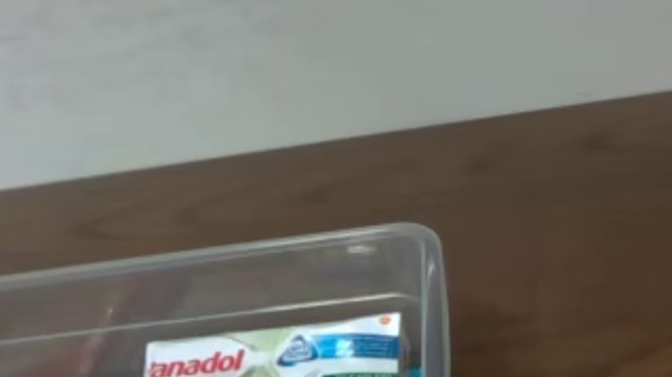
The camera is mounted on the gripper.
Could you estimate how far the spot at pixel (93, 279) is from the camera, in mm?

Somewhere near 334 millimetres.

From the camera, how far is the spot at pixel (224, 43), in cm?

About 59.5 centimetres.

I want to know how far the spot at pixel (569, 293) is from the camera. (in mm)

Roughly 372 millimetres from the viewpoint.

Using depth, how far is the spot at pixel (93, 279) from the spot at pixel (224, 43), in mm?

Estimated: 309 millimetres.

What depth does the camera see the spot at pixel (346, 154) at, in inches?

Close to 23.7 inches.

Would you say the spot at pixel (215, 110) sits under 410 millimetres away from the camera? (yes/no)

No.

